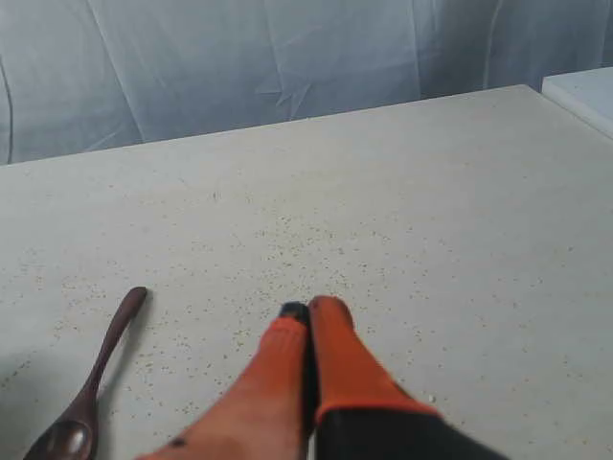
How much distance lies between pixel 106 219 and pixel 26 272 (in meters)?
0.093

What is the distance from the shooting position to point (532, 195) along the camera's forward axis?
1.505 ft

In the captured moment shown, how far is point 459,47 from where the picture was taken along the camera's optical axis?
0.759 m

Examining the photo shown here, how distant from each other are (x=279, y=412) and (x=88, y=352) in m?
0.337

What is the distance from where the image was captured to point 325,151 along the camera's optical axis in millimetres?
586

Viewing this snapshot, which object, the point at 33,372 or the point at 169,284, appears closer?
the point at 33,372

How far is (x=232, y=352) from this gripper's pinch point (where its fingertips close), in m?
0.239

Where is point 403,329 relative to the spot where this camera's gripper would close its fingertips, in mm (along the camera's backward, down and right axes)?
(-221, 52, 69)

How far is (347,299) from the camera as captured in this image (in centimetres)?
37.2

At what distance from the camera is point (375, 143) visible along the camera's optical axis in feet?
1.934

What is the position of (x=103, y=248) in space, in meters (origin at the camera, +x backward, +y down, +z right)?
(-0.466, 0.038, -0.198)

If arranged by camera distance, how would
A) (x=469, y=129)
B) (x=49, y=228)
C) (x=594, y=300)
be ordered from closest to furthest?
(x=594, y=300)
(x=49, y=228)
(x=469, y=129)

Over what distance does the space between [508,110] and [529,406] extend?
438mm

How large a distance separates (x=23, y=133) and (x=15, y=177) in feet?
0.835

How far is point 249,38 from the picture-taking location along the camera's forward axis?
74.3 cm

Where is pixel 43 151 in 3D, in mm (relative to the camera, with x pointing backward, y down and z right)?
(-853, -104, -468)

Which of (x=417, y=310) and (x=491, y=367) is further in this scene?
(x=417, y=310)

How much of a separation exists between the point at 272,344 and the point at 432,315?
0.279 m

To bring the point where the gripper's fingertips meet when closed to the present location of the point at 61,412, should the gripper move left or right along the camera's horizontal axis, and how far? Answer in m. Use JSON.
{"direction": "left", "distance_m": 0.164}

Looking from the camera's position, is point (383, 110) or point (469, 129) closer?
point (469, 129)

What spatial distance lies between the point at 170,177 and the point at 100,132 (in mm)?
337

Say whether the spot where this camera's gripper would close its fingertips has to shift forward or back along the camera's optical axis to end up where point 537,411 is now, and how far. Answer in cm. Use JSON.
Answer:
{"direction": "forward", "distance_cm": 16.1}

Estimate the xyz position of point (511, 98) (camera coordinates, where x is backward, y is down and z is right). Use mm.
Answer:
(-653, -154, 284)

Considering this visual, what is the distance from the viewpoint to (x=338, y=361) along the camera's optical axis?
8.7 cm

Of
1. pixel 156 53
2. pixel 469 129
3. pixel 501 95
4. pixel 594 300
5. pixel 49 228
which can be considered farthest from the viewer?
pixel 156 53

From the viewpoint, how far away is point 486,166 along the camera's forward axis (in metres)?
0.514

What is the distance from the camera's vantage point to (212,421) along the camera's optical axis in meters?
0.070
